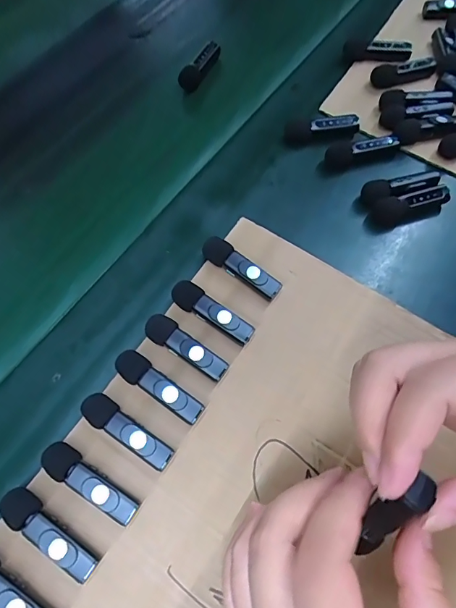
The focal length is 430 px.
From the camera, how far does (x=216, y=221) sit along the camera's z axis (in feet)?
1.14

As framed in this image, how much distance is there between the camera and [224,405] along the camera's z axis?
11.18 inches

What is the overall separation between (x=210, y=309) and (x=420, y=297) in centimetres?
15.8

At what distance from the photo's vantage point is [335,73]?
417 mm

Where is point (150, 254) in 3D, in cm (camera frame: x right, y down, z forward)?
(-6.1, -3.9, 33.6)

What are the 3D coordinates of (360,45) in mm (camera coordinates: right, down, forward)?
(126, -247, 409)

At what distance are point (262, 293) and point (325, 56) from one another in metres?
0.27

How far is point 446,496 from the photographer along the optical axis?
161 millimetres

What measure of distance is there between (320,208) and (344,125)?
7.9cm

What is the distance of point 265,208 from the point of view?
353mm

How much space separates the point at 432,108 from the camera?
377mm

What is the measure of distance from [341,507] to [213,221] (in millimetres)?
239

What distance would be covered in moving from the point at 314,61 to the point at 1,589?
1.578ft

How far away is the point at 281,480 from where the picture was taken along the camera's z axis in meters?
0.27

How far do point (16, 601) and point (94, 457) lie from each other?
8.0 centimetres

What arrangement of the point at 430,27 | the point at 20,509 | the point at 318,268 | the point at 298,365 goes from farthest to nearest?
1. the point at 430,27
2. the point at 318,268
3. the point at 298,365
4. the point at 20,509

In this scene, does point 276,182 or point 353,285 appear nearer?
point 353,285

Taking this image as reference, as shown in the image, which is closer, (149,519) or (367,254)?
(149,519)

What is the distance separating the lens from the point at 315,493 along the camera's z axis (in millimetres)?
187

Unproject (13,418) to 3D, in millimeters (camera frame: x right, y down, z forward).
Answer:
(-142, 75, 283)

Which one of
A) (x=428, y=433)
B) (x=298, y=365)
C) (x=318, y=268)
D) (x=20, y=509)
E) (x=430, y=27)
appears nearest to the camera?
(x=428, y=433)

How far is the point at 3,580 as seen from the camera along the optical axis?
232 millimetres

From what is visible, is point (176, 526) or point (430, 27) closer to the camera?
point (176, 526)
